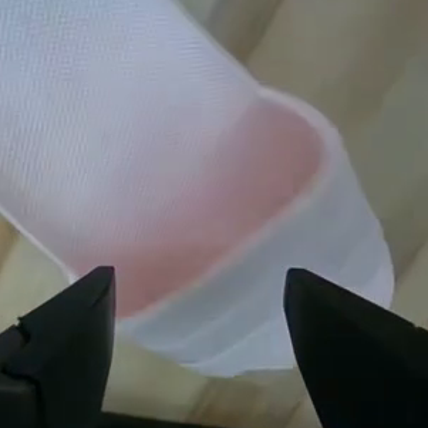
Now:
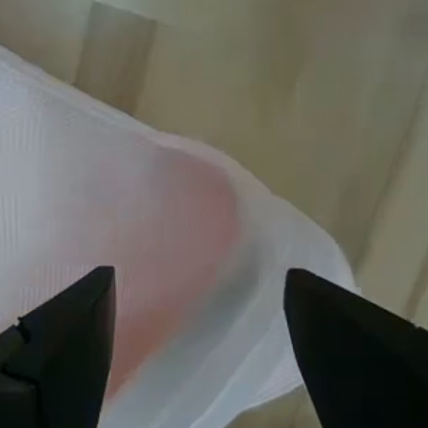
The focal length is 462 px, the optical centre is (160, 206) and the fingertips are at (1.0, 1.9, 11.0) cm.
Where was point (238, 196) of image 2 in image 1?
[320, 158]
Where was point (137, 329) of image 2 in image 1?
[175, 261]
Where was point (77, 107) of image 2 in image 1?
[200, 40]
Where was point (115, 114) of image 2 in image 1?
[230, 58]
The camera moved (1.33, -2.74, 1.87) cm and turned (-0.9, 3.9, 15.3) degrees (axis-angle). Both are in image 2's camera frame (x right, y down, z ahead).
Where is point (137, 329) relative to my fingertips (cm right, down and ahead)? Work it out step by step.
In image 1: (175, 261)
Lens distortion: small
With the camera's turn undone = (175, 261) rotated by (0.9, -3.9, -15.3) degrees = (157, 252)
Disparity in y = 252 - 329 = -77 px
Pixels from centre = 252 - 206 = 46 px
Depth = (focal length × move down - pixels from centre × move ahead) / disparity = (462 × (-2.74) - 46 × 1.87) / (-77) = (-1265.88 - 86.02) / (-77) = -1351.9 / (-77) = 17.6 cm
Right of the camera = (x - centre x) × depth / focal length = (137 - 160) × 17.6 / 462 = -0.9 cm
Down from the camera = (y - centre y) × depth / focal length = (329 - 206) × 17.6 / 462 = 4.7 cm
Offset = (right, down, depth) - fingertips = (-0.9, 4.7, 17.6) - (1.0, 1.9, 11.0) = (-1.9, 2.8, 6.6) cm
Would closing now pinch that exact spot? no
